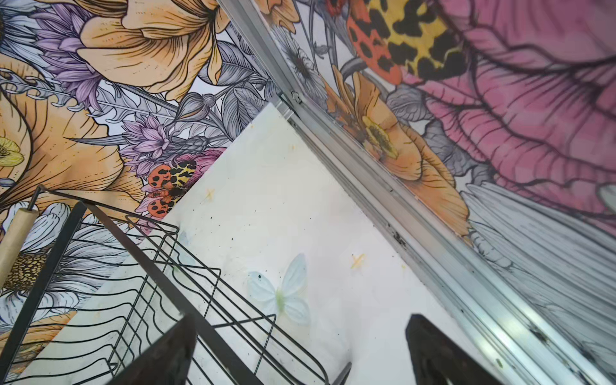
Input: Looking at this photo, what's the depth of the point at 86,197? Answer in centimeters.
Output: Looks like 36.9 cm.
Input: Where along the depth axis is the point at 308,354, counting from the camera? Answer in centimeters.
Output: It's 27.7 cm away.
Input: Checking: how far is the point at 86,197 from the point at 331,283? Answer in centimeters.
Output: Estimated: 43.0 cm.
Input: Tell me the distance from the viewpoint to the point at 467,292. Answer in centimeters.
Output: Maybe 24.9 cm.
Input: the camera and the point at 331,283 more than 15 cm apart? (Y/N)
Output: Y
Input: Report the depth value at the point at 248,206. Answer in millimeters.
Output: The depth is 378 mm.
